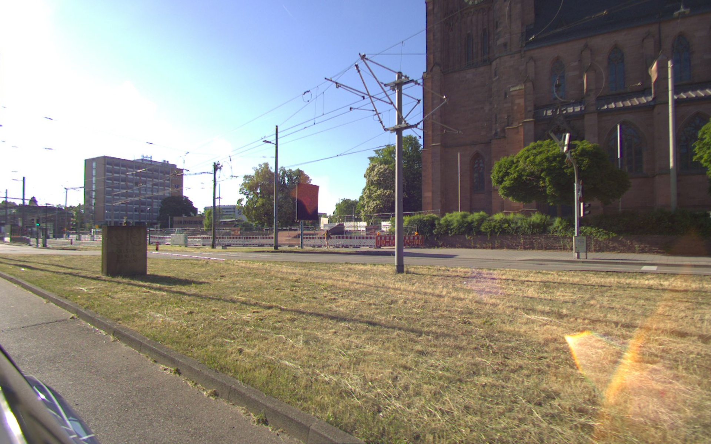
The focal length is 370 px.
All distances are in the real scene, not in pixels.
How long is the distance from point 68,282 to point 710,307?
614 inches

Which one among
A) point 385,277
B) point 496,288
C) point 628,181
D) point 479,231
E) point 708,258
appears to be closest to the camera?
point 496,288

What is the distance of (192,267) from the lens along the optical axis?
57.8 feet

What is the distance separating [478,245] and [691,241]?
1250cm

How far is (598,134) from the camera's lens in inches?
1308

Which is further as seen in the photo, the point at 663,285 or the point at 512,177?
the point at 512,177

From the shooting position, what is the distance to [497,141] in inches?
1620

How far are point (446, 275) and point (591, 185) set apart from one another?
15792mm

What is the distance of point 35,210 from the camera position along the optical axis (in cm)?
4289

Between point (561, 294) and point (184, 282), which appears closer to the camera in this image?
point (561, 294)

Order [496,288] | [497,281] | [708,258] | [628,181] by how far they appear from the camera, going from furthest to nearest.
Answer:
1. [628,181]
2. [708,258]
3. [497,281]
4. [496,288]

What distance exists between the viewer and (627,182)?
23357 mm

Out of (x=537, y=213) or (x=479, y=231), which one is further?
(x=537, y=213)

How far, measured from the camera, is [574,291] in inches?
366

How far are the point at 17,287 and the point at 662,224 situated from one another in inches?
1197

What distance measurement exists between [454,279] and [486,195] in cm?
3361

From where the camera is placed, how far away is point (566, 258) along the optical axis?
21411 mm

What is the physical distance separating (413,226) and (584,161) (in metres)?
14.3

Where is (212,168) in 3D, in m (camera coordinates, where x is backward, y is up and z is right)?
(-36.71, 5.01, -13.66)

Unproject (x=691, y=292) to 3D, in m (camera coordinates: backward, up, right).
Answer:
(-8.72, -1.65, 8.07)

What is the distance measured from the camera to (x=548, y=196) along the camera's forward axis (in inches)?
964

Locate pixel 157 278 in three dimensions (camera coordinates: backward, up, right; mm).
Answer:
(-12244, -1863, -6375)

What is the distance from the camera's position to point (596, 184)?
79.6 feet
